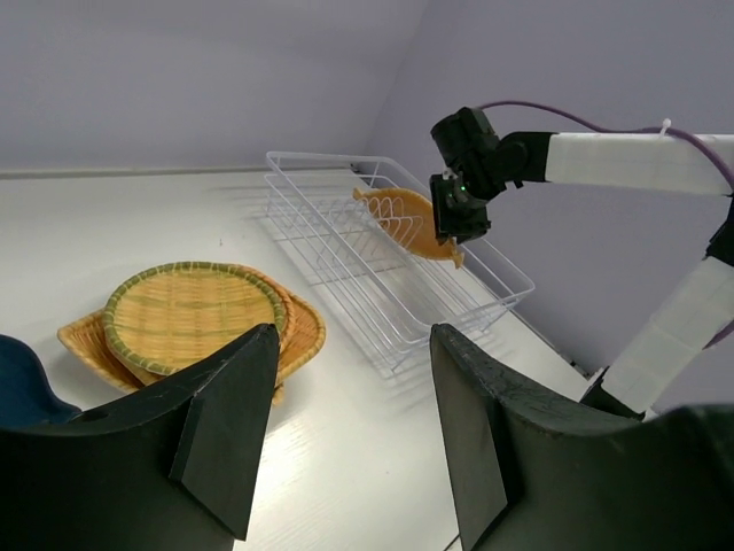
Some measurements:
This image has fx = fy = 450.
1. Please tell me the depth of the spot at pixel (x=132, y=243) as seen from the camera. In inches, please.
23.6 in.
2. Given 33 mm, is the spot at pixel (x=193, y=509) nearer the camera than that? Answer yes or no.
No.
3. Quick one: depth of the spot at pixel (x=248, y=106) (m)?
0.828 m.
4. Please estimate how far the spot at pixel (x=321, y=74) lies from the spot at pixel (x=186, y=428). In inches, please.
36.3 in.
